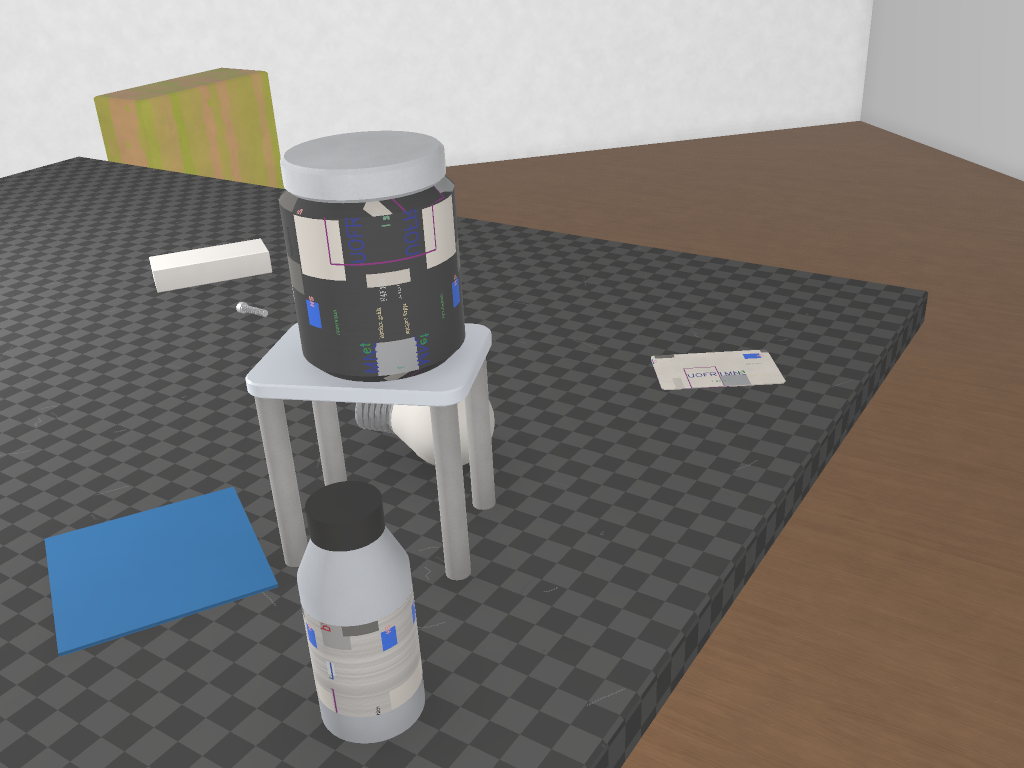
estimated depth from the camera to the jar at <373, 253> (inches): 17
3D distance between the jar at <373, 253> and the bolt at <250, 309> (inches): 17
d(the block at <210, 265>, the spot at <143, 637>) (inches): 19
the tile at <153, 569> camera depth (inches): 21
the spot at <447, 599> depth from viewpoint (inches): 20
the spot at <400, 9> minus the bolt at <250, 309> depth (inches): 113
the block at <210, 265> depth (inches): 36
